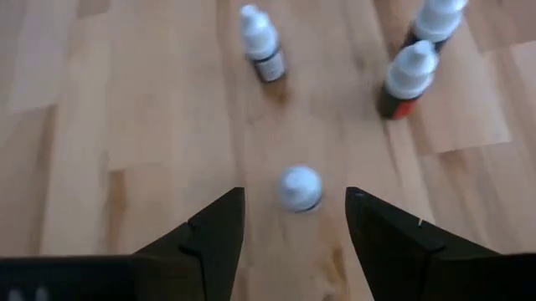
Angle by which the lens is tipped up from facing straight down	19°
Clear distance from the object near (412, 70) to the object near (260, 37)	2.1 inches
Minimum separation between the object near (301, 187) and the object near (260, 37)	2.5 inches
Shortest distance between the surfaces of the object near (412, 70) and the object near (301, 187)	2.0 inches
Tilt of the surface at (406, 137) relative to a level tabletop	0°
